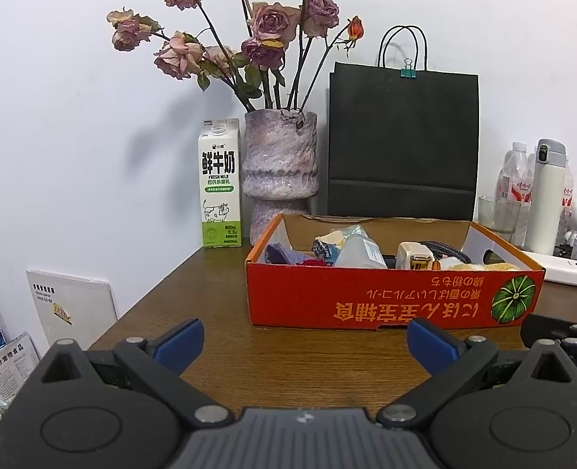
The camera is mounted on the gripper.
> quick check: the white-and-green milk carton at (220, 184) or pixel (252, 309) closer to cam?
pixel (252, 309)
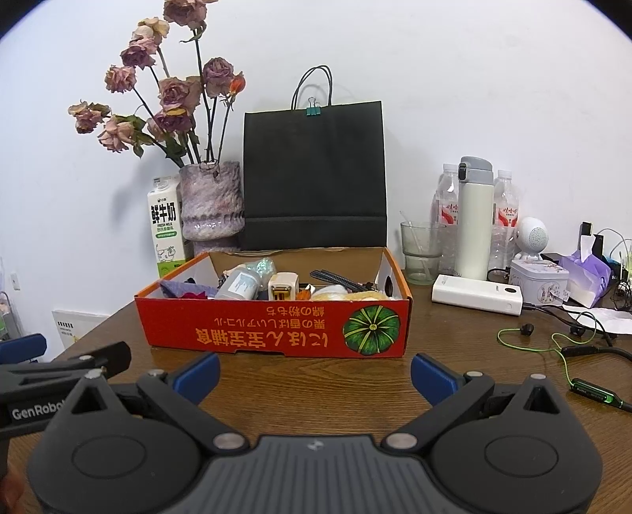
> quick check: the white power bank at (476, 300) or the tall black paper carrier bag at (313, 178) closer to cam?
the white power bank
